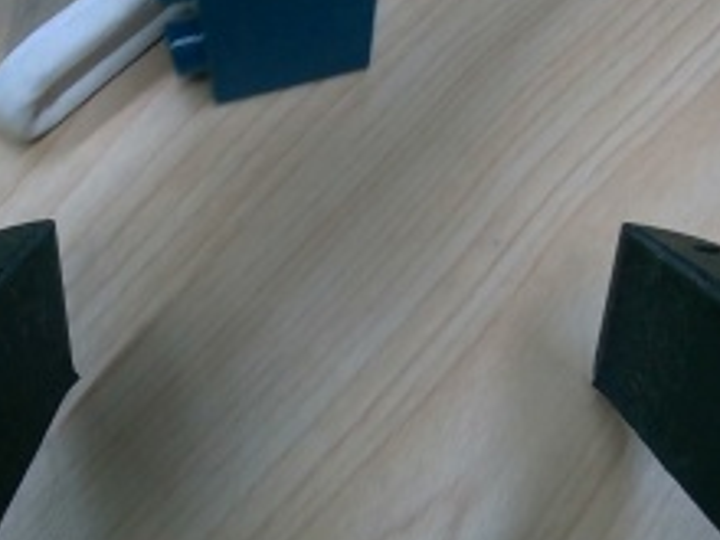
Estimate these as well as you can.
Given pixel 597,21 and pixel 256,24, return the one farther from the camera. pixel 597,21
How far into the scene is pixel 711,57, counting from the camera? ~0.135 metres
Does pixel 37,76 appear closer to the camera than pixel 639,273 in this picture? no
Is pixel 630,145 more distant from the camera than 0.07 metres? yes
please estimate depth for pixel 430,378 ~0.105 metres
